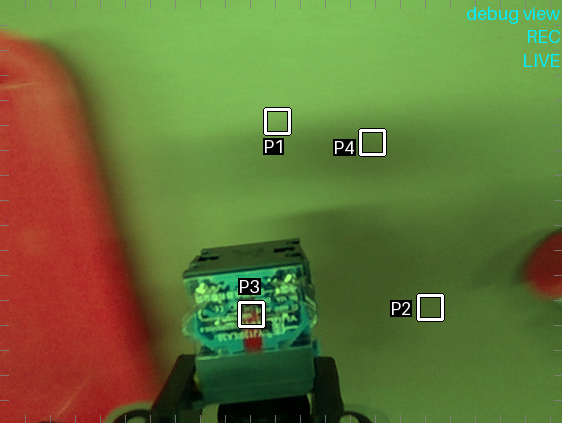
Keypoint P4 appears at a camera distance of 23 cm.
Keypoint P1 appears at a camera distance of 23 cm.
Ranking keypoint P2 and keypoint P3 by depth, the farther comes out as keypoint P2.
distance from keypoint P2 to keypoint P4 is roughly 9 cm
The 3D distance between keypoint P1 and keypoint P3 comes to 12 cm.
